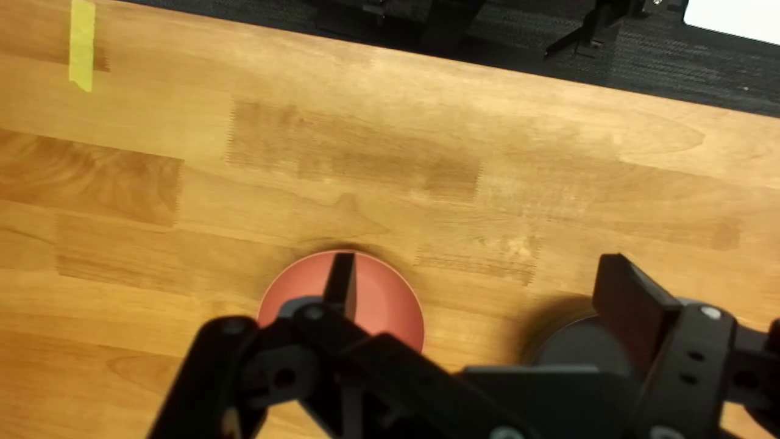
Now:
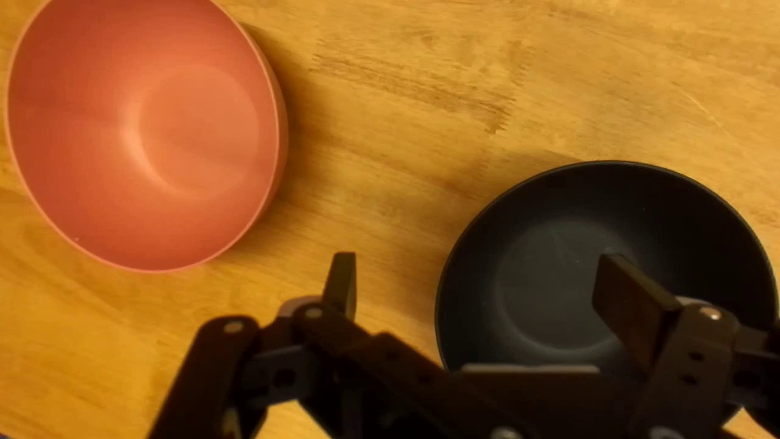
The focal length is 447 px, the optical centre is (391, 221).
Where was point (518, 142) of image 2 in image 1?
[541, 288]
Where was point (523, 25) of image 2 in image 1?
[534, 227]
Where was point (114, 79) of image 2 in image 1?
[297, 291]
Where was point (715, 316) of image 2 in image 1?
on the gripper
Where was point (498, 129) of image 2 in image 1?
[529, 283]
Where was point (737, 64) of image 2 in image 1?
[649, 234]
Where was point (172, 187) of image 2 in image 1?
hidden
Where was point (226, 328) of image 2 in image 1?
on the gripper
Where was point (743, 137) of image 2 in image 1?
[659, 270]
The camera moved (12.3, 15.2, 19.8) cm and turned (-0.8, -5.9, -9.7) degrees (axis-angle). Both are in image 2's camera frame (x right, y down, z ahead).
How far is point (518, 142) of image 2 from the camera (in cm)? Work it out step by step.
Match in image 1: (541, 288)
Lens distortion: small
With the camera's turn undone = (541, 288) rotated by (0.8, 5.9, 9.7) degrees = (580, 313)
Disparity in y = 313 - 142 = 171 px
Pixels from centre = 313 - 221 = 92 px
Depth = (focal length × move down - pixels from centre × move ahead) / disparity = (447 × 15.2 - 92 × 19.8) / 171 = (6794.4 - 1821.6) / 171 = 4972.8 / 171 = 29.1 cm
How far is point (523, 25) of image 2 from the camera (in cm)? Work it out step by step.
Match in image 1: (534, 227)
Lens distortion: small
With the camera's turn undone = (534, 227) rotated by (0.8, 5.9, 9.7) degrees = (584, 250)
Disparity in y = 250 - 25 = 225 px
Pixels from centre = 250 - 221 = 29 px
Depth = (focal length × move down - pixels from centre × move ahead) / disparity = (447 × 15.2 - 29 × 19.8) / 225 = (6794.4 - 574.2) / 225 = 6220.2 / 225 = 27.6 cm
